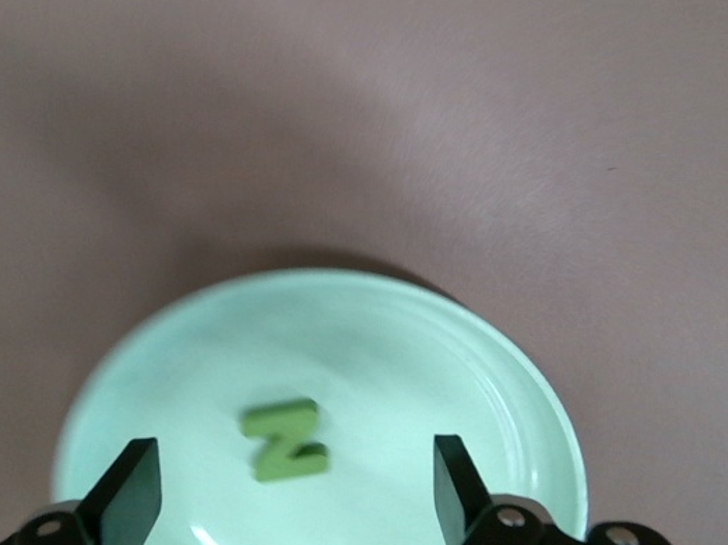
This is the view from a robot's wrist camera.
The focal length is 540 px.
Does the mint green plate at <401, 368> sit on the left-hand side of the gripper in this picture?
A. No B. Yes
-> A. No
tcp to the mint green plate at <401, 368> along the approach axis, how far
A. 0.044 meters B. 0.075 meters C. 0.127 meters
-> A. 0.044 meters
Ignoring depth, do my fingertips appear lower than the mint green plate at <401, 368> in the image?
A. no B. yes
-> B. yes
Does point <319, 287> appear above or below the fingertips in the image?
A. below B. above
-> B. above
